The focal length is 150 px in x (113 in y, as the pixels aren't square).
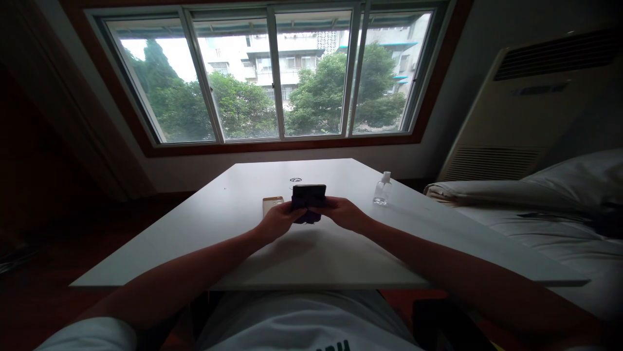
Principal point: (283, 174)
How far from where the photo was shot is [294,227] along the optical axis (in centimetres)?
40.5

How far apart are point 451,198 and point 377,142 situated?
3.549 feet

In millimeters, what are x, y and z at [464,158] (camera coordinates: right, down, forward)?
(2016, -240, 1692)

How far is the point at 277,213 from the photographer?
34.1cm

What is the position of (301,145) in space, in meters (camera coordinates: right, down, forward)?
(0.207, -0.459, 1.805)

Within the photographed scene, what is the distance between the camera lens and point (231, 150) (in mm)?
1891

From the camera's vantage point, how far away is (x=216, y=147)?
1.84 metres

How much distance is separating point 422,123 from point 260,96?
7.92m

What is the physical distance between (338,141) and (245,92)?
25.309ft

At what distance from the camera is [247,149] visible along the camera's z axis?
1.88 m

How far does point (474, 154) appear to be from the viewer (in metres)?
1.70

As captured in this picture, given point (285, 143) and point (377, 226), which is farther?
point (285, 143)

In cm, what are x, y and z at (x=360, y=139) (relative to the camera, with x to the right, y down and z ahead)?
(88.6, -53.8, 176.4)

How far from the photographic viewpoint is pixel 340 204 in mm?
338

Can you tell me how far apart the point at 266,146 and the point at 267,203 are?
138.4cm

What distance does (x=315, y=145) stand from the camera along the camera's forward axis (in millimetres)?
1797

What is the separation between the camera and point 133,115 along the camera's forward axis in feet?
5.25

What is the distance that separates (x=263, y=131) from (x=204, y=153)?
5.76m

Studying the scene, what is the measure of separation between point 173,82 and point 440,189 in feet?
25.04
